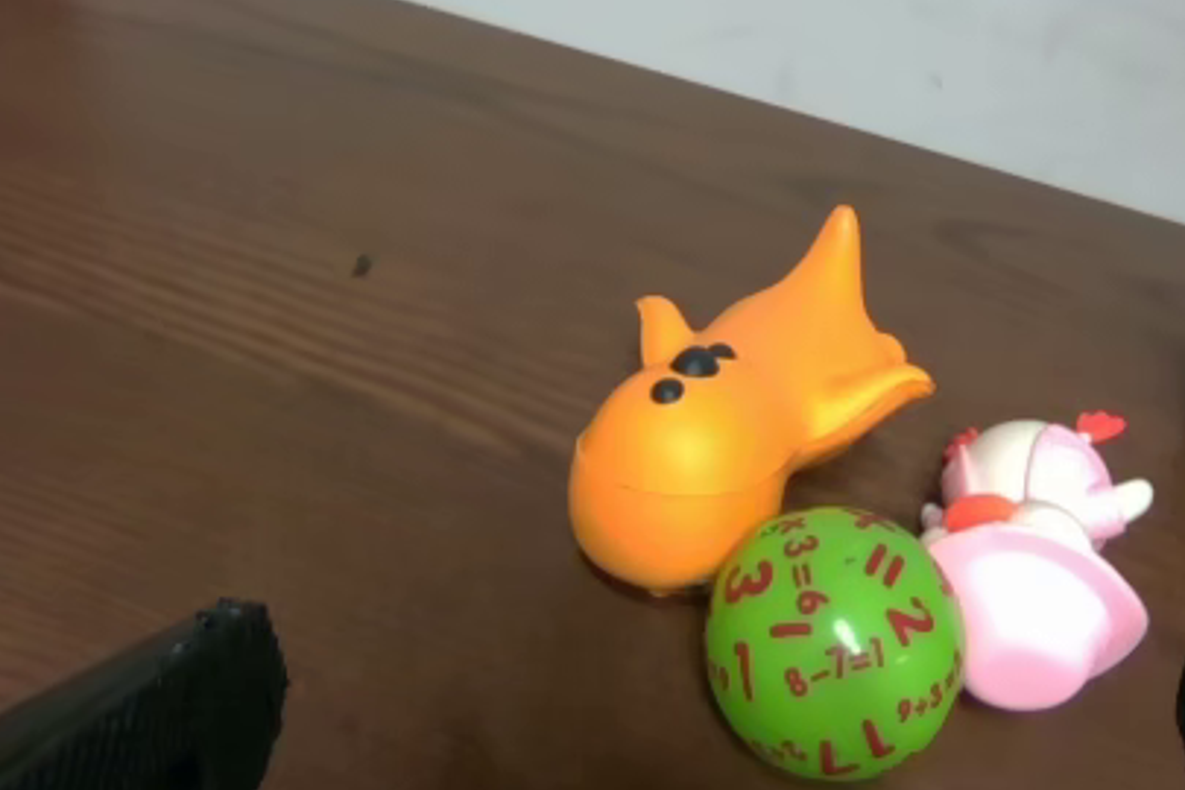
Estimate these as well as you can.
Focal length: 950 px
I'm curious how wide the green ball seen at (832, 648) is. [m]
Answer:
The green ball seen at (832, 648): about 0.061 m.
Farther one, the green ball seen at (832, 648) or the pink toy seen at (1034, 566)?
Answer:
That would be the pink toy.
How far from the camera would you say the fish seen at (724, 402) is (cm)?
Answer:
I'd say 25.5 cm.
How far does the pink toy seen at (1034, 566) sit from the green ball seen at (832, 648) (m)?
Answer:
It's about 0.072 m.
